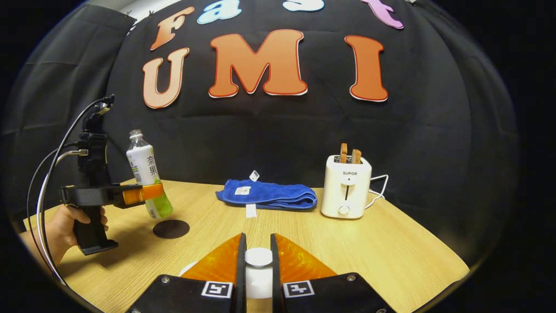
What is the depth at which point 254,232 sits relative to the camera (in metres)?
0.379

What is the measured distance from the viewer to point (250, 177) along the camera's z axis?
2.287ft

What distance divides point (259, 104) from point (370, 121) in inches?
16.30

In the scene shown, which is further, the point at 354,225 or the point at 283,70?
the point at 283,70

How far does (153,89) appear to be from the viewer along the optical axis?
621mm

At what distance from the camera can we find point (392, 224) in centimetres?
35.7

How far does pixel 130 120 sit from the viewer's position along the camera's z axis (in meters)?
0.669

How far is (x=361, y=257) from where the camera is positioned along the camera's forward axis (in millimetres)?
261

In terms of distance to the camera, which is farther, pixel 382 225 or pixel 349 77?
pixel 349 77

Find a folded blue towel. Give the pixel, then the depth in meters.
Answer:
[267, 195], 0.560 meters

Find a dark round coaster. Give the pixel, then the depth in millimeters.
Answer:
(171, 228), 345 millimeters

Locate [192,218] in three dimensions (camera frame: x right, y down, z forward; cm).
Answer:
(-23.4, 19.8, 41.6)

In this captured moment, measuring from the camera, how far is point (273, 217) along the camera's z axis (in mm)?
465

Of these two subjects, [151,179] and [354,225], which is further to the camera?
[354,225]

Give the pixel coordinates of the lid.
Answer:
(258,257)

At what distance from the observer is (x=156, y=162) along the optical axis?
706 millimetres

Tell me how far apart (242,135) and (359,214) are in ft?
1.653

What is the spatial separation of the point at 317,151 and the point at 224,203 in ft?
1.267

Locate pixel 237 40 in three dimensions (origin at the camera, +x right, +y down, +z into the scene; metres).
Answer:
(-0.144, -0.530, 0.543)

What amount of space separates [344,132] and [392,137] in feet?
0.662

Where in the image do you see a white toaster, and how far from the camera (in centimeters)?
(345, 186), 41.5 centimeters
